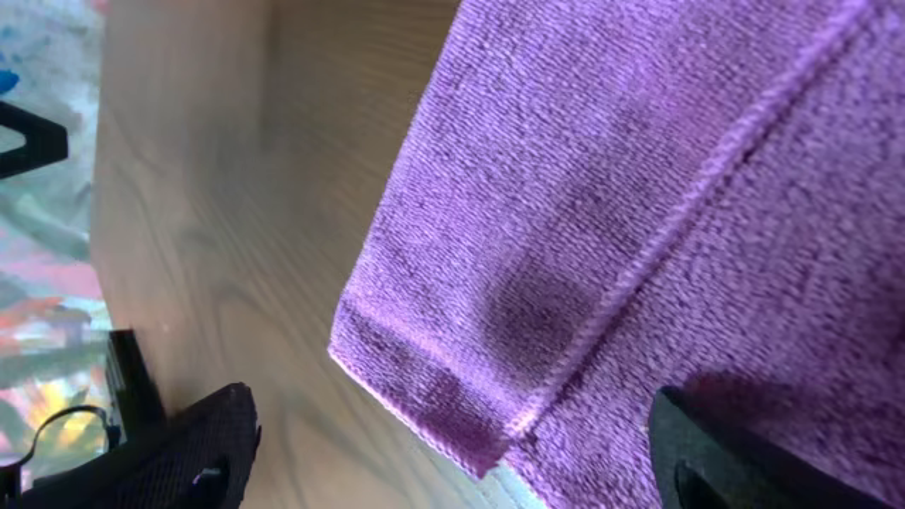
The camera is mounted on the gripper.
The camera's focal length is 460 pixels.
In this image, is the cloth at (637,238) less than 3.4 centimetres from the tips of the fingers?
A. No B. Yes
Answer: A
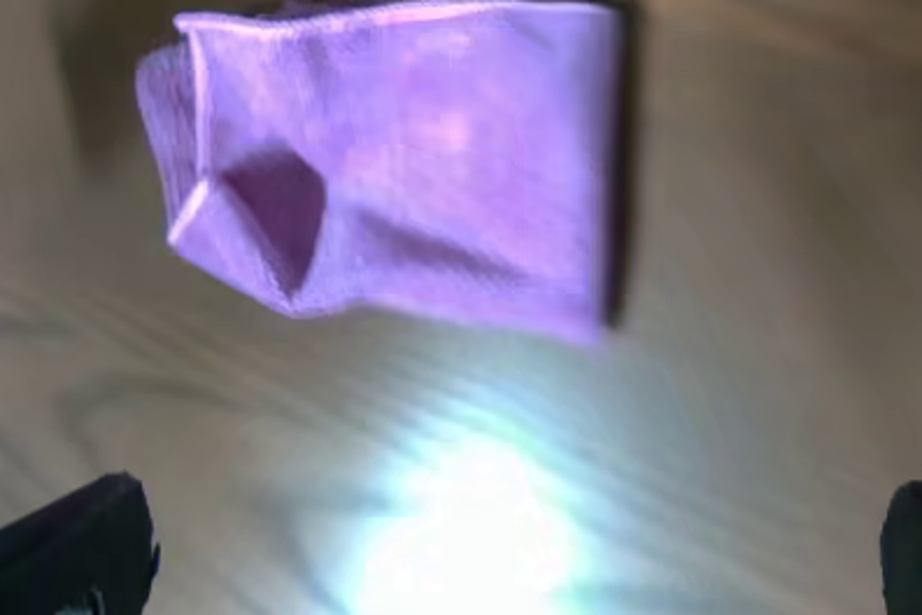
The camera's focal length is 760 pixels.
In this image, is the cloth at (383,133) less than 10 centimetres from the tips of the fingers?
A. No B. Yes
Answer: A
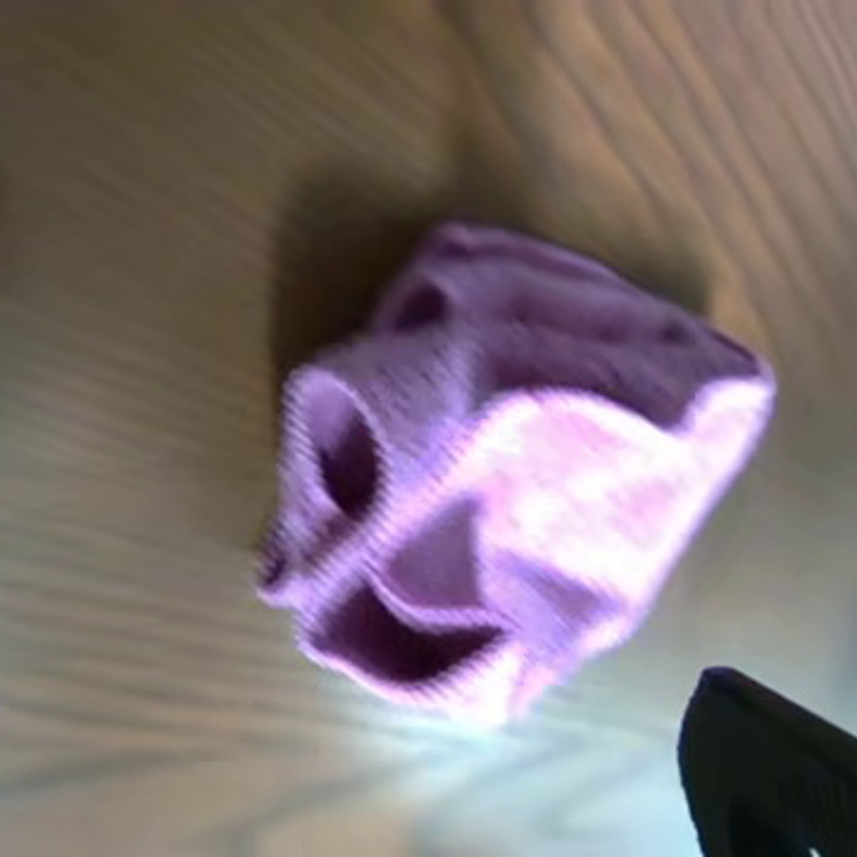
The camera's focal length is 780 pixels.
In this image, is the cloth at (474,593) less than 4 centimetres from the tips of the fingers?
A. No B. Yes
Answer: A
